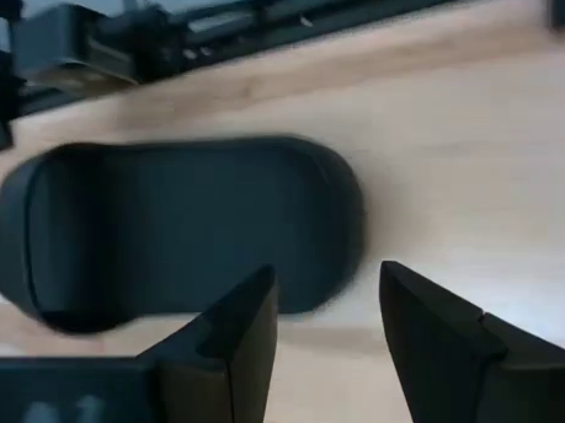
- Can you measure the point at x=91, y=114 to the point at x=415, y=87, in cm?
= 20.2
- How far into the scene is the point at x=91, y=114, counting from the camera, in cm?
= 25.8
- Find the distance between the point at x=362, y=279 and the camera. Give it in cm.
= 17.6
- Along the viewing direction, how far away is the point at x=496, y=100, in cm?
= 14.3
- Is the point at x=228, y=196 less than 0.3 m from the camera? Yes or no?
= yes
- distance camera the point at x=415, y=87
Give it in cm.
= 15.7
